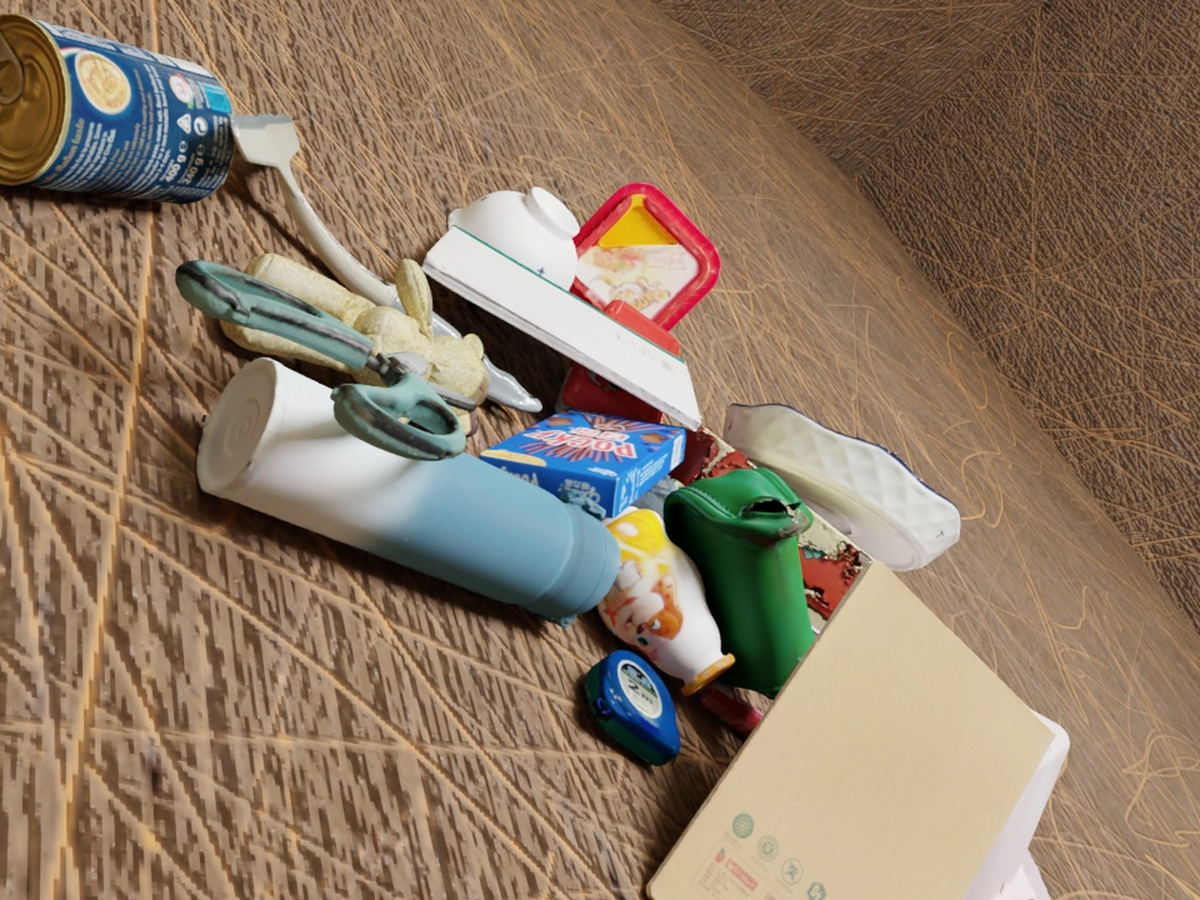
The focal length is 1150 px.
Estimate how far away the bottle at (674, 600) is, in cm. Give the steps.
Edges: (605, 521), (716, 679)
Actual span ≈ 11.1 cm
Span in pixels = √((716 − 605)² + (679 − 521)²) = 193 px
Depth = focal length × actual span ÷ span in pixels = 1150 × 11.1 ÷ 193 = 66.1 cm
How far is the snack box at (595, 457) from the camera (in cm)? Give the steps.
Edges: (488, 448), (665, 476)
Actual span ≈ 11.0 cm
Span in pixels = √((665 − 488)² + (476 − 448)²) = 179 px
Depth = focal length × actual span ÷ span in pixels = 1150 × 11.0 ÷ 179 = 70.7 cm
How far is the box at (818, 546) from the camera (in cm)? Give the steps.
Edges: (685, 432), (845, 592)
Actual span ≈ 16.1 cm
Span in pixels = √((845 − 685)² + (592 − 432)²) = 226 px
Depth = focal length × actual span ÷ span in pixels = 1150 × 16.1 ÷ 226 = 81.9 cm
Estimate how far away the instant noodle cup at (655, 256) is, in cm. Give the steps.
Edges: (591, 215), (688, 312)
Actual span ≈ 12.2 cm
Span in pixels = √((688 − 591)² + (312 − 215)²) = 137 px
Depth = focal length × actual span ÷ span in pixels = 1150 × 12.2 ÷ 137 = 102.4 cm
